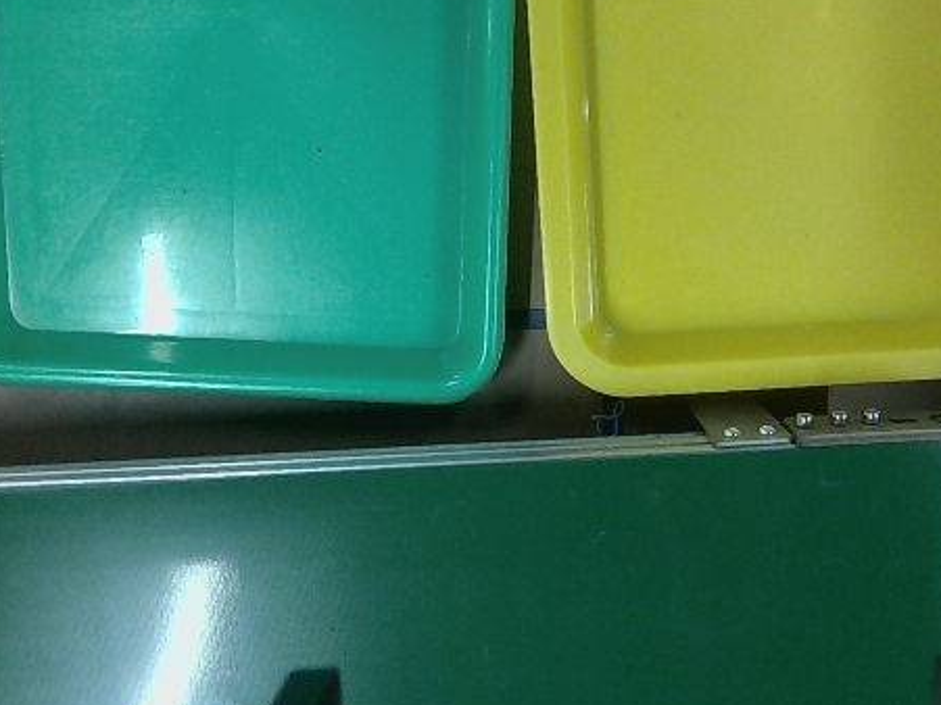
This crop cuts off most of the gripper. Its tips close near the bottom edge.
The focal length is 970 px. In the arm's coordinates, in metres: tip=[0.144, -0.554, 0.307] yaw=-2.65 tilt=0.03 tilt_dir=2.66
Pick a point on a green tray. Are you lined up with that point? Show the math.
Green tray: pixel (218, 71)
Spot straight below the gripper: (577, 380)
Error right in the image ≈ -0.157 m
Error up in the image ≈ 0.141 m
Image right, in the arm's axes = (cos(yaw), sin(yaw)) = (cos(-2.65), sin(-2.65)) = (-0.882, -0.472)
Image up, in the arm's axes = (-sin(yaw), cos(yaw)) = (0.472, -0.882)
Move = error right × image right + error up × image up = -0.157 × (-0.882, -0.472) + 0.141 × (0.472, -0.882) = (0.205, -0.050) m
Goal = tip + move = (0.144, -0.554) + (0.205, -0.050) = (0.349, -0.604) m
Distance to move = √(0.205² + (-0.050)²) = 0.211 m
Lined up (within 0.02 m)? 0.211 ≥ 0.02, so no
